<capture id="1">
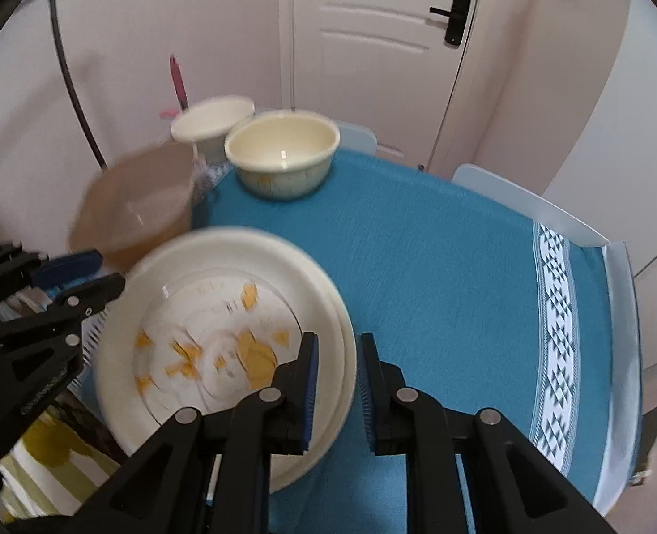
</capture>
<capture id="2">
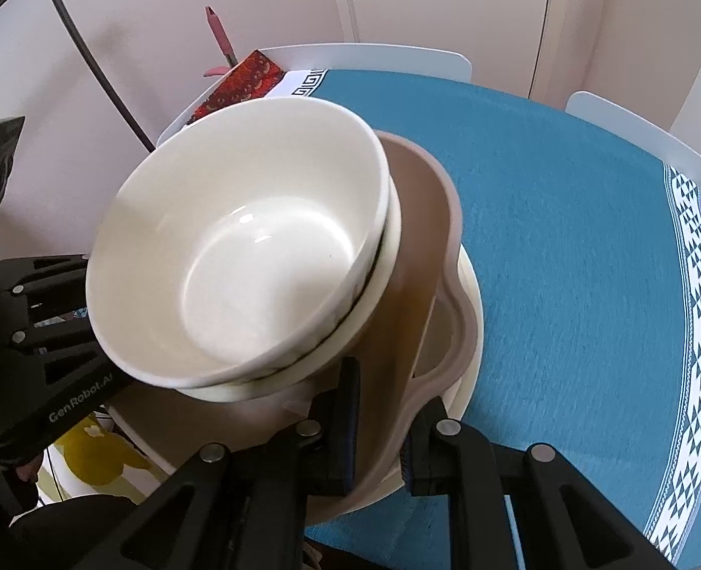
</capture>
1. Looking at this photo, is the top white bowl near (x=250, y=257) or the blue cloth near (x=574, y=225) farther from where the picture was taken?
The blue cloth, it's more distant.
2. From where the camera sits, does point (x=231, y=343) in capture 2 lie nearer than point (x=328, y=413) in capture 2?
No.
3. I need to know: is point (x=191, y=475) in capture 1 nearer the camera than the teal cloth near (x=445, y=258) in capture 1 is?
Yes.
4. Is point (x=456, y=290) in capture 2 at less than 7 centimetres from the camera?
No.
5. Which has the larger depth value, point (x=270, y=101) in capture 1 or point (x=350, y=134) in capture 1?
The more distant is point (x=270, y=101) in capture 1.
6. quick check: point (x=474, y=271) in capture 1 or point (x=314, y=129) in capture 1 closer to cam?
Point (x=474, y=271) in capture 1 is nearer.
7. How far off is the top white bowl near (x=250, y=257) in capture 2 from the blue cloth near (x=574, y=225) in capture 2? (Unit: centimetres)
They're about 21.0 centimetres apart.
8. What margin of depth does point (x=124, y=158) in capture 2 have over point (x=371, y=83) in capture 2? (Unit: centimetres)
Depth difference is 26.8 centimetres.
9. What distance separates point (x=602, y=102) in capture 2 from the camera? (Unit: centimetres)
Roughly 18.9 centimetres from the viewpoint.
